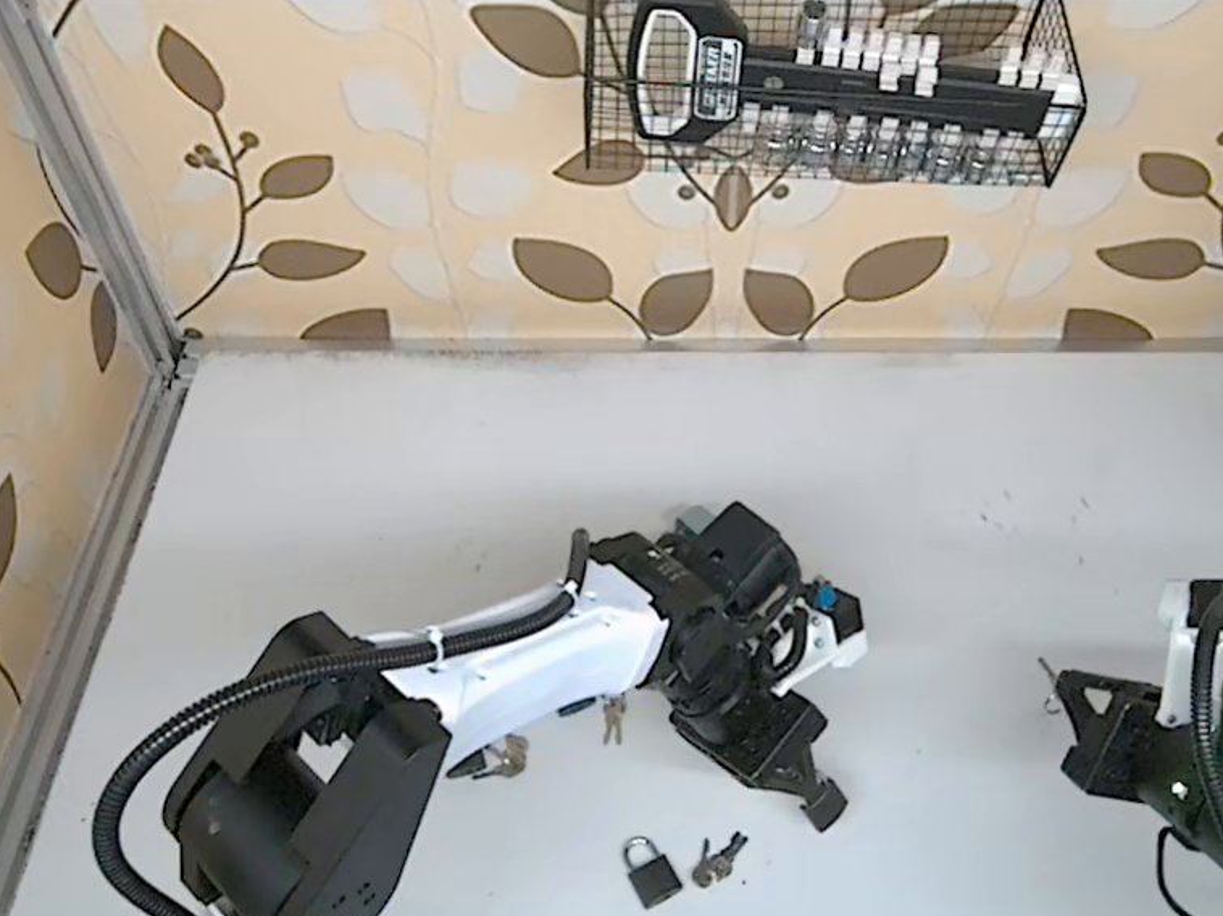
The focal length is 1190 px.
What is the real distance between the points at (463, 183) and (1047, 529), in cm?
62.8
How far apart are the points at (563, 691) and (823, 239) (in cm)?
67.9
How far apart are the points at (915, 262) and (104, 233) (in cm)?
79.3
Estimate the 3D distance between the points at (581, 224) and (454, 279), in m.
0.155
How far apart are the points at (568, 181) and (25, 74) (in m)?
0.466
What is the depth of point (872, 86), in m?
0.843
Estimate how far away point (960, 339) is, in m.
1.267
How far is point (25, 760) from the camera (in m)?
0.998
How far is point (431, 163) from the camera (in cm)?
109.6
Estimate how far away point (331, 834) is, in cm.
48.8
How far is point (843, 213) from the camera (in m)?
1.140
